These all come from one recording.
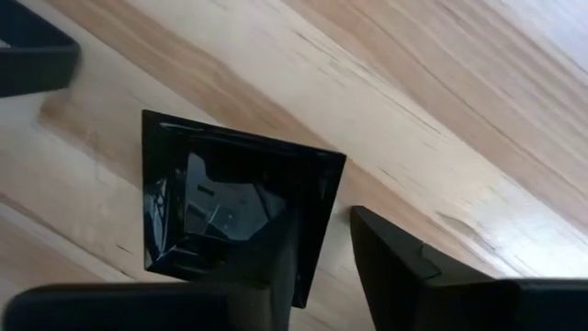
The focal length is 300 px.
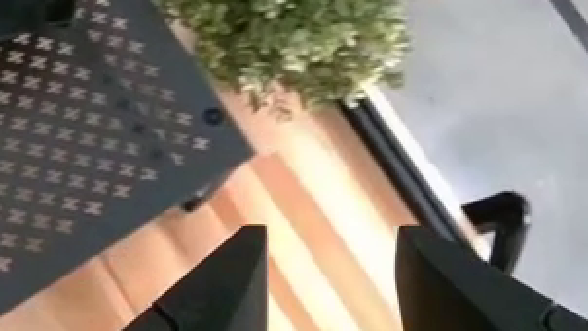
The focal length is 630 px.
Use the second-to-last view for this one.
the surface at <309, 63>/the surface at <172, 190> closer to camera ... surface at <309, 63>
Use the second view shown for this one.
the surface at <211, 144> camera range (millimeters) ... 336
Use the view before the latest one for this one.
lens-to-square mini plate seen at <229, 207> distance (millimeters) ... 115
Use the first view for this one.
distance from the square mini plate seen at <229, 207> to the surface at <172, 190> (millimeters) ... 24
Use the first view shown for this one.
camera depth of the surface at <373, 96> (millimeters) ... 97
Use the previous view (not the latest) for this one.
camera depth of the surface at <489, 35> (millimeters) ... 87
